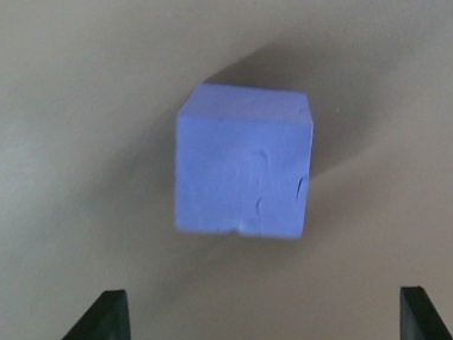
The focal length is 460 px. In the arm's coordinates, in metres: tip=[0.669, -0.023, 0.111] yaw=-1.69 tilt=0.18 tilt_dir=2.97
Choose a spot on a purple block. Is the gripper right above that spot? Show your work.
Purple block: pixel (243, 138)
Where the gripper would land: (273, 209)
Gap right in the image ≈ -0.012 m
Gap up in the image ≈ 0.036 m
Image right, in the arm's axes = (cos(yaw), sin(yaw)) = (cos(-1.69), sin(-1.69)) = (-0.119, -0.993)
Image up, in the arm's axes = (-sin(yaw), cos(yaw)) = (0.993, -0.119)
Move = gap right × image right + gap up × image up = -0.012 × (-0.119, -0.993) + 0.036 × (0.993, -0.119) = (0.037, 0.008) m
Target = tip + move = (0.669, -0.023) + (0.037, 0.008) = (0.706, -0.015) m
Distance to move = √(0.037² + 0.008²) = 0.038 m
Lined up (within 0.02 m)? 0.038 ≥ 0.02, so no
